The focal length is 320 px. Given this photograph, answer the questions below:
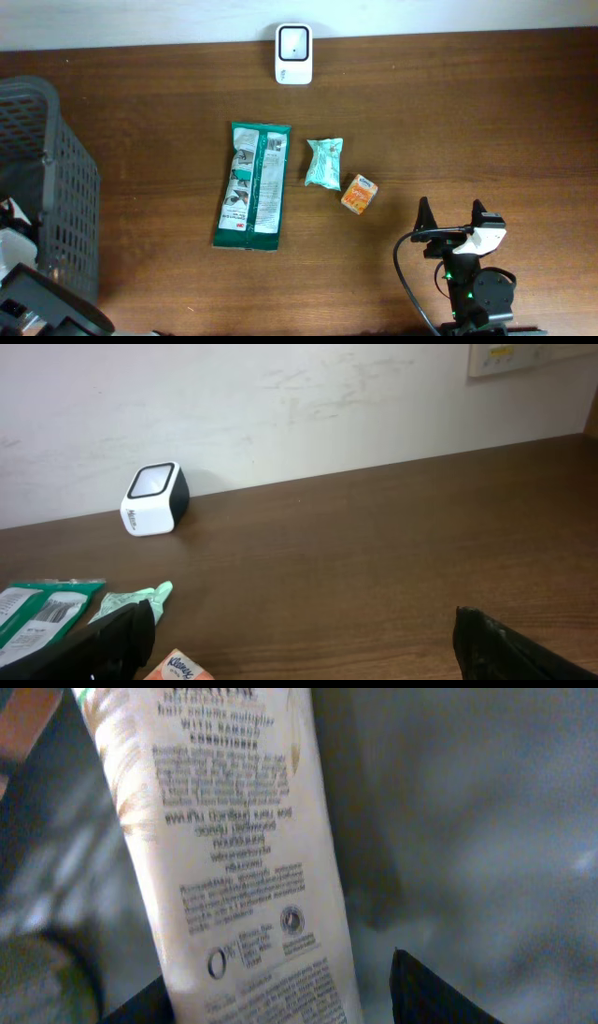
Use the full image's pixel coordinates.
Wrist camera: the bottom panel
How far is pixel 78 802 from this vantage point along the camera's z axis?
125mm

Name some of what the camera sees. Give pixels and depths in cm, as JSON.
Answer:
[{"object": "Pantene conditioner tube", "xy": [234, 857], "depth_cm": 7.0}]

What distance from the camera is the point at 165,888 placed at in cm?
6.1

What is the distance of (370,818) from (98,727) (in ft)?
0.26

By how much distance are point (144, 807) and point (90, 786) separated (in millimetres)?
83

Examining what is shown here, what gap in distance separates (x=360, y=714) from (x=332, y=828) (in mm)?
39

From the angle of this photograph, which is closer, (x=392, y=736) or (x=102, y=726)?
(x=102, y=726)

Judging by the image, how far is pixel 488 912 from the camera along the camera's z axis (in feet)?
0.33

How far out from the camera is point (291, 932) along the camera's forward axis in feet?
0.25

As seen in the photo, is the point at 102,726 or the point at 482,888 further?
the point at 482,888

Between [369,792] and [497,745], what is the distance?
4.2 cm

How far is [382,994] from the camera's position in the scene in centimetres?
10.9

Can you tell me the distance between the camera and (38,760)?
0.13 metres

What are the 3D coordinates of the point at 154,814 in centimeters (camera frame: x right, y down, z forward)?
(-2.8, -0.8, 6.1)

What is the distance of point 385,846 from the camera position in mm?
106

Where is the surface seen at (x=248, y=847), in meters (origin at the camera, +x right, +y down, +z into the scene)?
(-0.011, -0.002, 0.072)

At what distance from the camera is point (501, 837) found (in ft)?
0.33
